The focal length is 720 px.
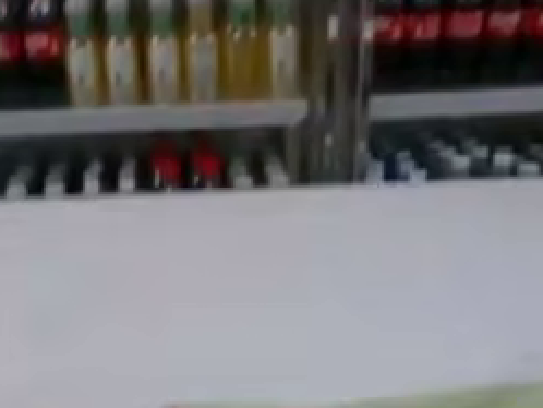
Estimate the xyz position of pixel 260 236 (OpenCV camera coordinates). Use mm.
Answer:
(-10, 25, 541)

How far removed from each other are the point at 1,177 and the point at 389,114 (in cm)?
76.6

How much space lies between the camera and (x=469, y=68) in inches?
54.72

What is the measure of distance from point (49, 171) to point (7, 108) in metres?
0.208

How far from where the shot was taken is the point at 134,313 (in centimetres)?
42.8

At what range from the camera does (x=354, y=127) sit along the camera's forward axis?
1.256m

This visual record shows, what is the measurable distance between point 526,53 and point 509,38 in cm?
5.3

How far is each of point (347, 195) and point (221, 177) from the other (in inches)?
30.72

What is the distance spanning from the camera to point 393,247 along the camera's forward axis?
530 millimetres

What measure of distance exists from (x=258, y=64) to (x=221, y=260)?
2.834 ft

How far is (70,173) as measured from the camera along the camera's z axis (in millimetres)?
1430

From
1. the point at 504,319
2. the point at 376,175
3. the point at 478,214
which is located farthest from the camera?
the point at 376,175

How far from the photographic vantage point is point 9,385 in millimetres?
354

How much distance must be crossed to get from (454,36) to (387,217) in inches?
34.09

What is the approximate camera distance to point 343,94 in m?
1.243

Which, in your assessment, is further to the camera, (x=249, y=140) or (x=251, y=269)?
(x=249, y=140)

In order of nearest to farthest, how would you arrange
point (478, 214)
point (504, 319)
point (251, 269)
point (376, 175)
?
point (504, 319) < point (251, 269) < point (478, 214) < point (376, 175)

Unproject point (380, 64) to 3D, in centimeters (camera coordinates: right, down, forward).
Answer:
(19.1, -25.1, 135.6)

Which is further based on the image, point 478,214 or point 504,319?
point 478,214

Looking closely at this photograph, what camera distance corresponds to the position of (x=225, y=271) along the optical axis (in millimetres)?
487

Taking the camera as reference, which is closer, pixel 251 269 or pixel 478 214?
pixel 251 269

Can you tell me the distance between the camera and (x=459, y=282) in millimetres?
481

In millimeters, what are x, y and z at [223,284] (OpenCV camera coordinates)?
(-33, 53, 467)
